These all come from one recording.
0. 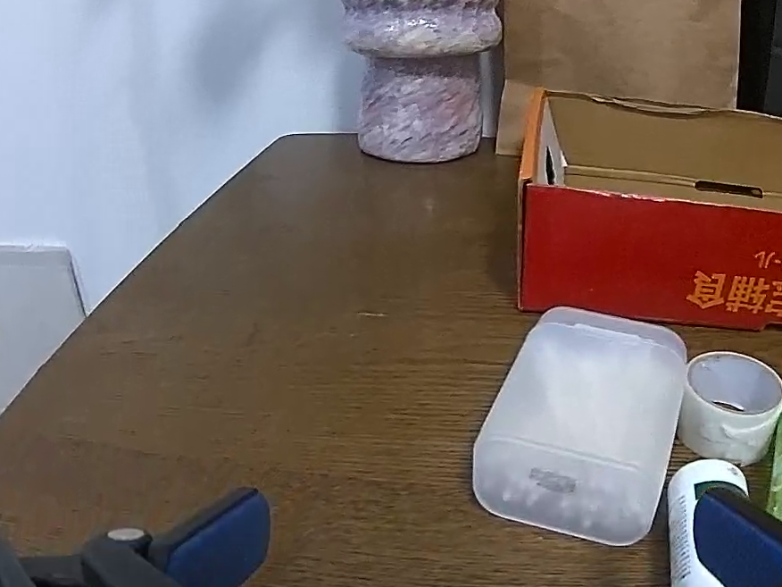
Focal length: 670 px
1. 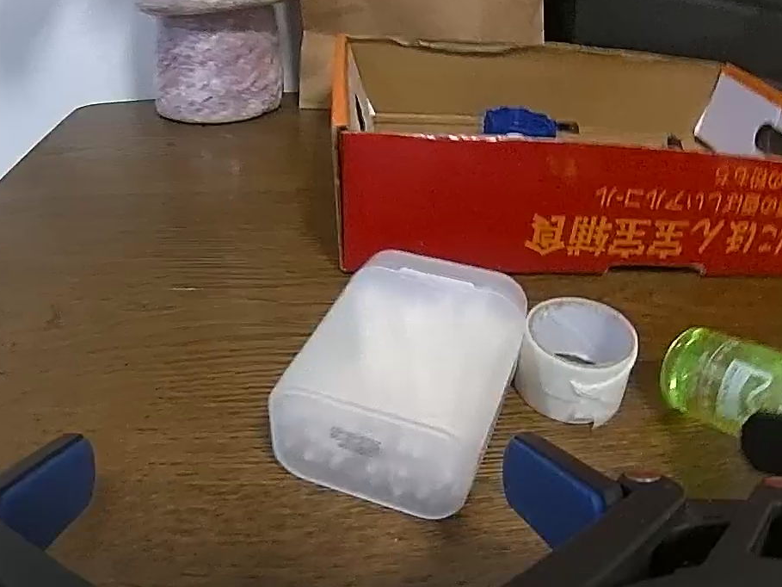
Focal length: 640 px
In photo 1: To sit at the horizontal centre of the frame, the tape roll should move left.
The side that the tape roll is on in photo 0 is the right.
